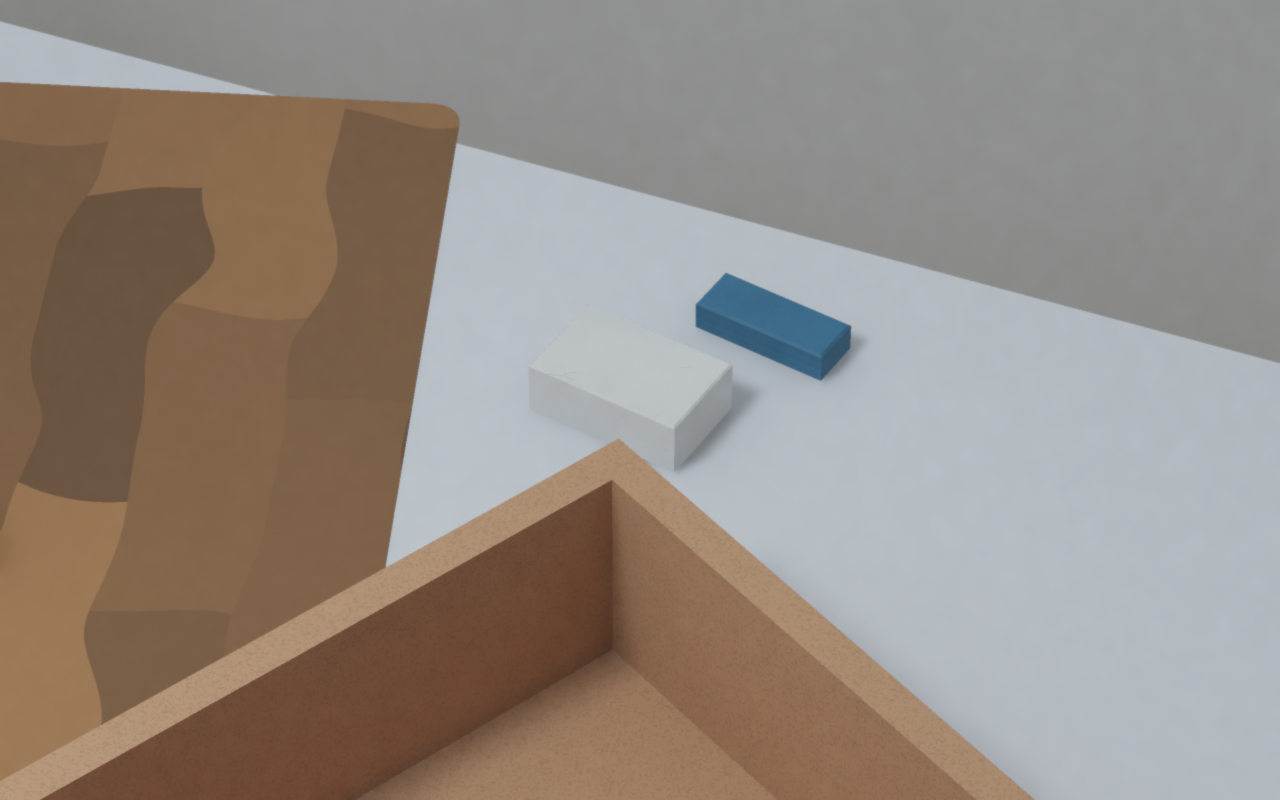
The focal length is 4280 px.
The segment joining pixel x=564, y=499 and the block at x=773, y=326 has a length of 0.17 m.
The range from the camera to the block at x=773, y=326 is 1.39 m.
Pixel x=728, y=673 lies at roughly 1.24 m from the camera.
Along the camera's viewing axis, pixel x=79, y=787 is 1.16 m out.
